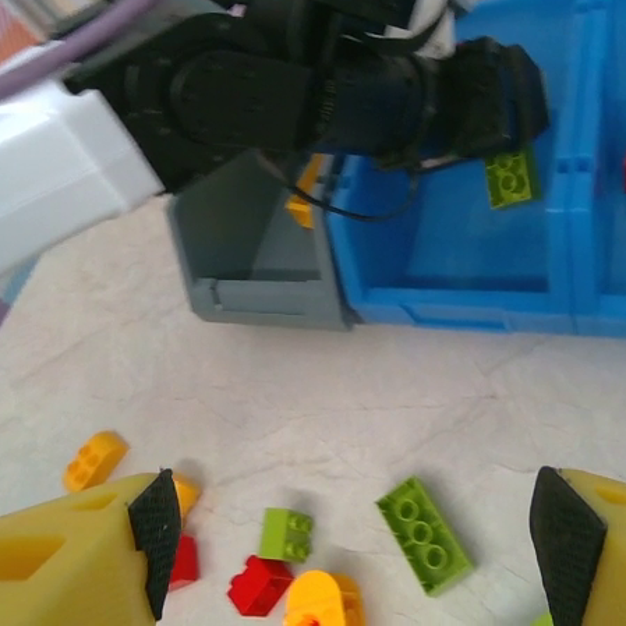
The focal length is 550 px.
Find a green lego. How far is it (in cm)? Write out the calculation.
Pixel: (510, 176)
Opposite edges: (487, 185), (537, 172)
Span in the image = √((537 - 487)² + (185 - 172)²) = 52 px
Physical span ≈ 3.4 cm
Depth = focal length × physical span / span in the image = 550 × 3.4 / 52 = 36.0 cm
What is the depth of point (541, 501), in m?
0.089
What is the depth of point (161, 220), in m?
0.647
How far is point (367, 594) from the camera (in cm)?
35.0
